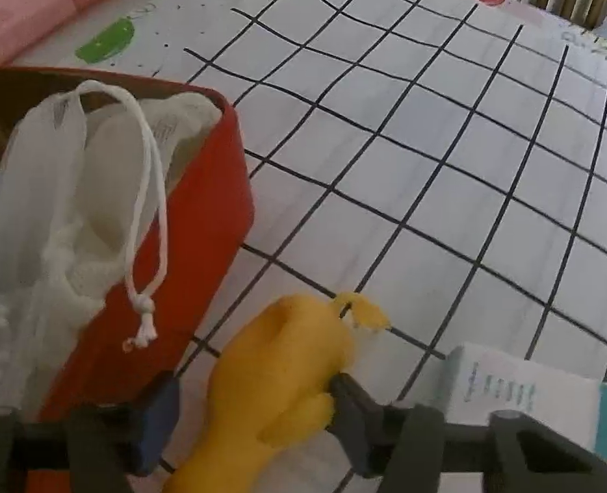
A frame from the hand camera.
(1) How much deeper does the spot at pixel (549, 58) sit in the image than the spot at pixel (599, 347), in centimeters?
Solution: 10.9 centimeters more distance.
(2) What's the camera's distance to the spot at pixel (450, 343), in centimeters?
Solution: I'd estimate 18.6 centimeters.
(3) So how far away from us is the spot at pixel (494, 35) in this picture, in centimeters?
Solution: Depth: 30.3 centimeters.
(4) Work out which of the spot at pixel (357, 232) and the spot at pixel (405, 450) is closer to the camera.
Solution: The spot at pixel (405, 450).
